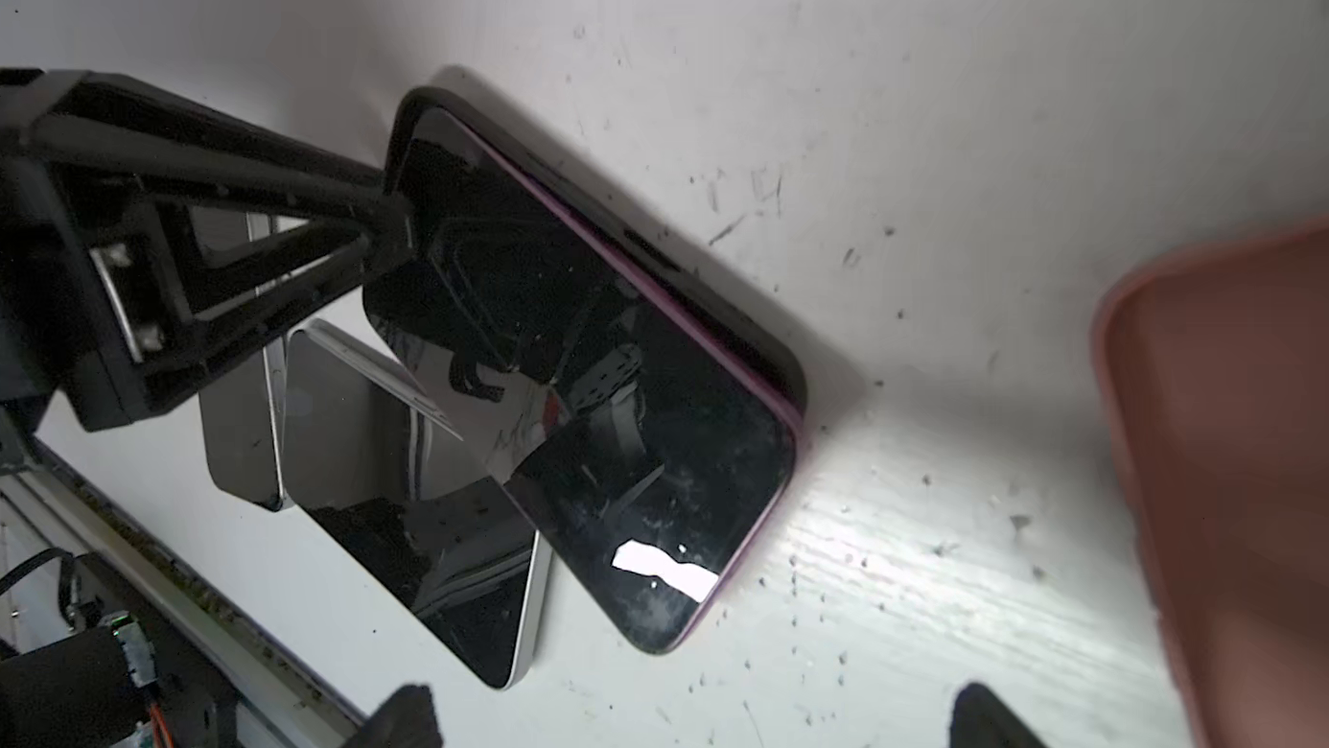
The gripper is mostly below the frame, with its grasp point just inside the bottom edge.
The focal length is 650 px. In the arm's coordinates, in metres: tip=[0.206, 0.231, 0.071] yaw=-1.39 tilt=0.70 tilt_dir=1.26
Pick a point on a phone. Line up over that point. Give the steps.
Phone: pixel (603, 398)
Where the gripper would land: (856, 545)
Error right in the picture ≈ -0.063 m
Error up in the picture ≈ 0.027 m
Picture right, in the arm's axes = (cos(yaw), sin(yaw)) = (cos(-1.39), sin(-1.39)) = (0.180, -0.984)
Picture up, in the arm's axes = (-sin(yaw), cos(yaw)) = (0.984, 0.180)
Move = error right · picture right + error up · picture up = -0.063 · (0.180, -0.984) + 0.027 · (0.984, 0.180) = (0.015, 0.067) m
Goal = tip + move = (0.206, 0.231) + (0.015, 0.067) = (0.221, 0.298) m
Distance to move = √(0.015² + 0.067²) = 0.069 m
Already lined up (within 0.02 m)? 0.069 ≥ 0.02, so no
